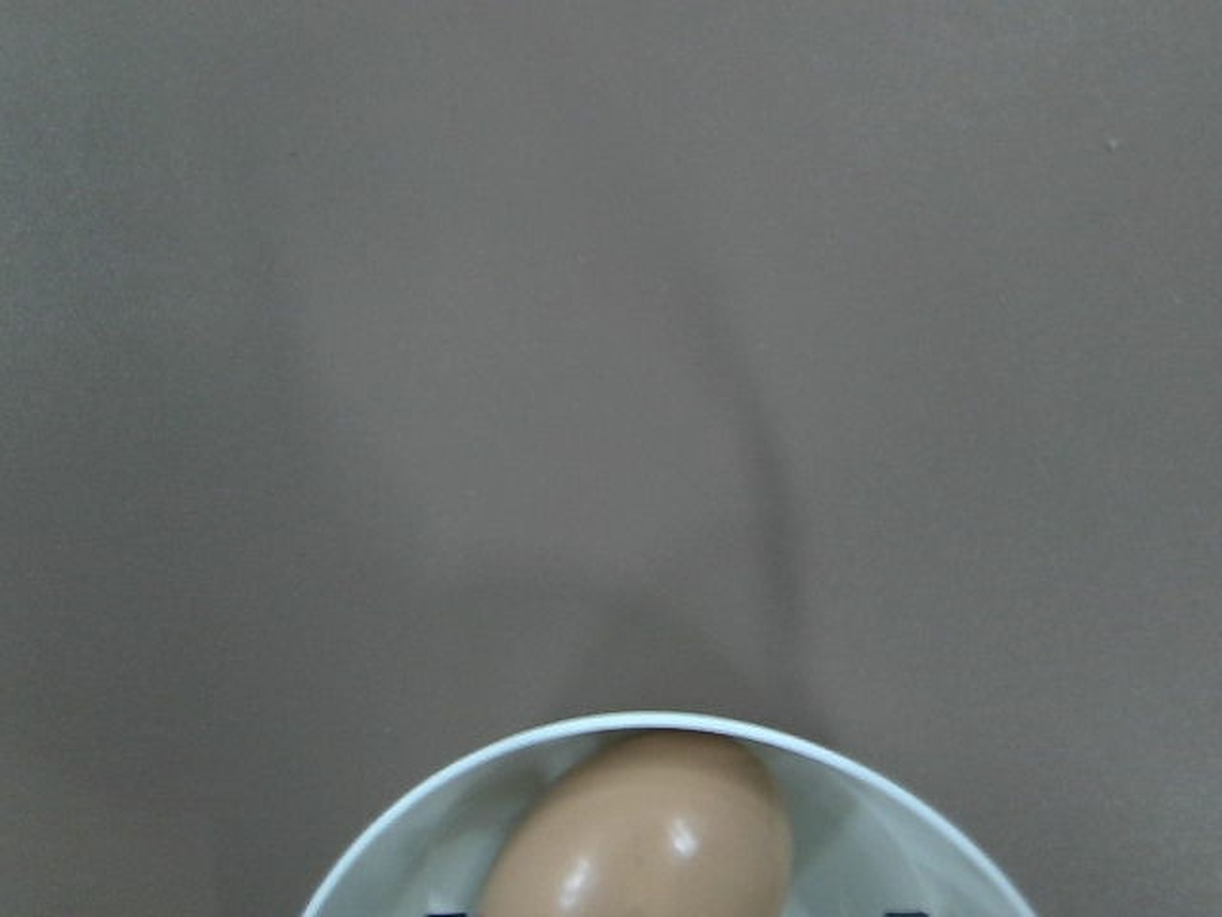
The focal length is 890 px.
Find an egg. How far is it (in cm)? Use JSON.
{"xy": [669, 826], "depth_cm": 13.8}
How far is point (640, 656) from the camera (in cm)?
17.3
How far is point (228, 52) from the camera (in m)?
0.187
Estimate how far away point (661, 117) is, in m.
0.177
